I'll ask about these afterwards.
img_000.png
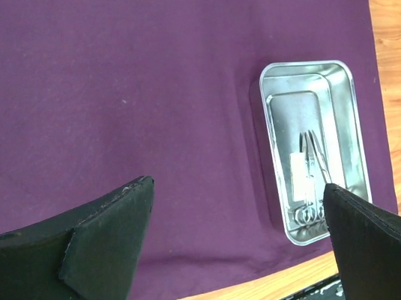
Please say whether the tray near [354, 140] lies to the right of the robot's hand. yes
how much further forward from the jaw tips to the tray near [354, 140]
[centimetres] 21.8
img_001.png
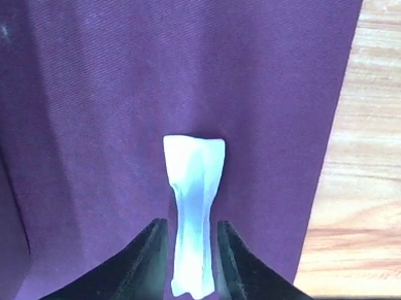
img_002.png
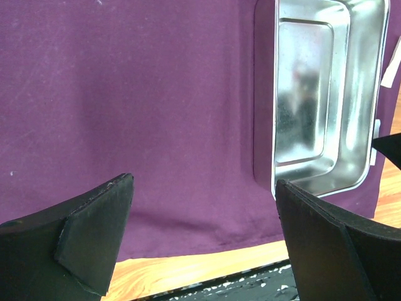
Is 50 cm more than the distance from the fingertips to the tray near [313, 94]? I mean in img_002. yes
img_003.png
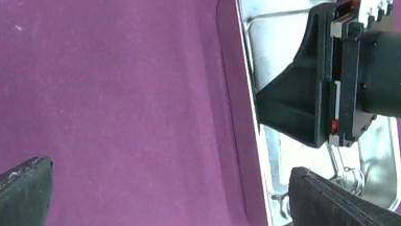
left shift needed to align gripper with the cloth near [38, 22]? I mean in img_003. yes
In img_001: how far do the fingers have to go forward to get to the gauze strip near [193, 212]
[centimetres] 0.9
